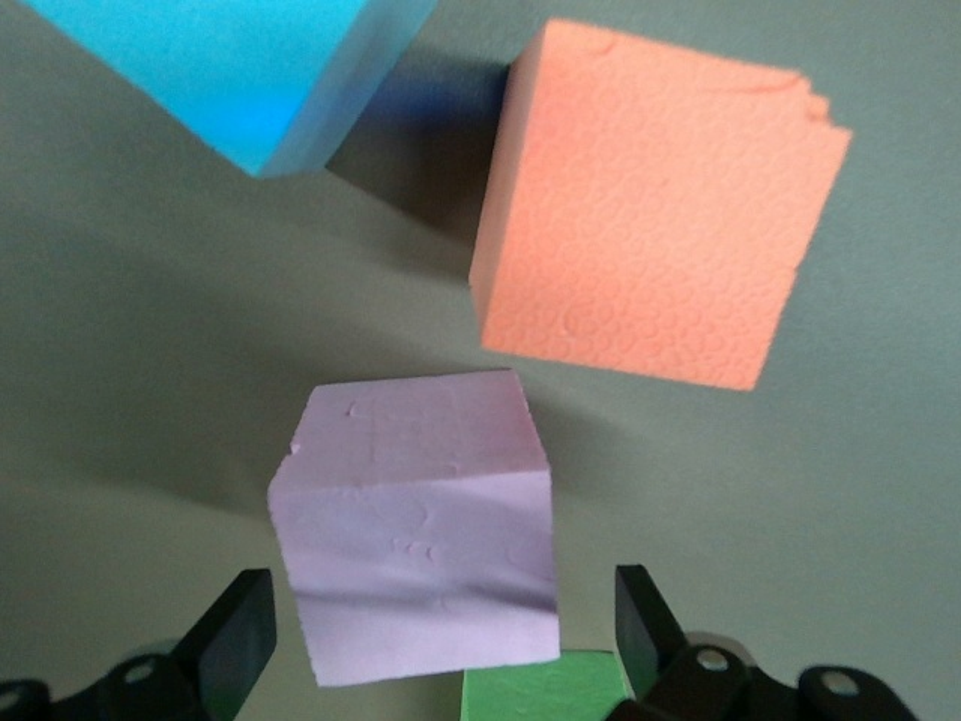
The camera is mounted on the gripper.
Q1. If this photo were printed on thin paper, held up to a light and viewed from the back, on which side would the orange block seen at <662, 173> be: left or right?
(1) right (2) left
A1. 2

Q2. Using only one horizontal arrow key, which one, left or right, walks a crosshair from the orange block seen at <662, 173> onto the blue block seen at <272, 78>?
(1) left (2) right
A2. 1

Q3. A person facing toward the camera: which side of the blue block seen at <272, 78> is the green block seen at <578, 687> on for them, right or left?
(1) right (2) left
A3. 2

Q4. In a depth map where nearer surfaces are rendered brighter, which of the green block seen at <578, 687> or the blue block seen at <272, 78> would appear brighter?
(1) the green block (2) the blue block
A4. 2

